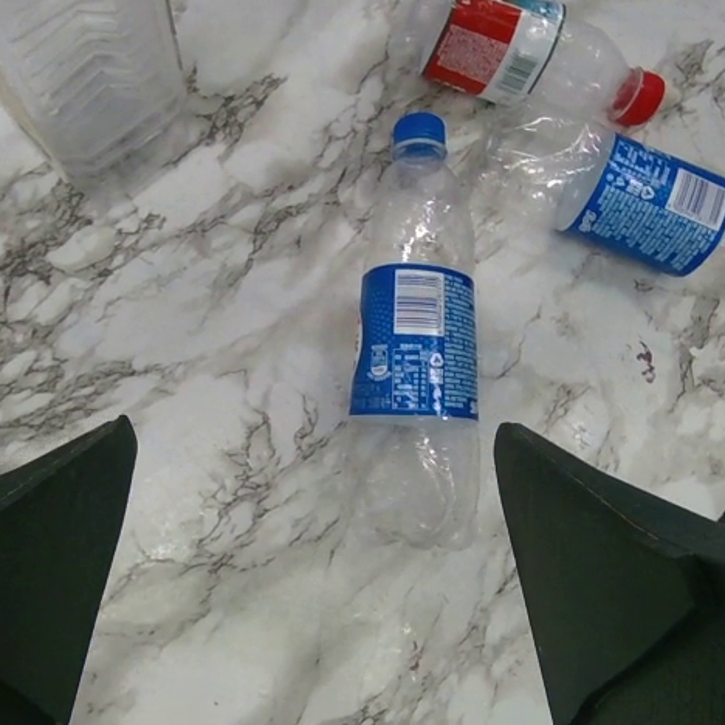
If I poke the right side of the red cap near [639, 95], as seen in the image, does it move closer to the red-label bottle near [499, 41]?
yes

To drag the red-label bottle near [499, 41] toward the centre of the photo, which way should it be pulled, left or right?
left

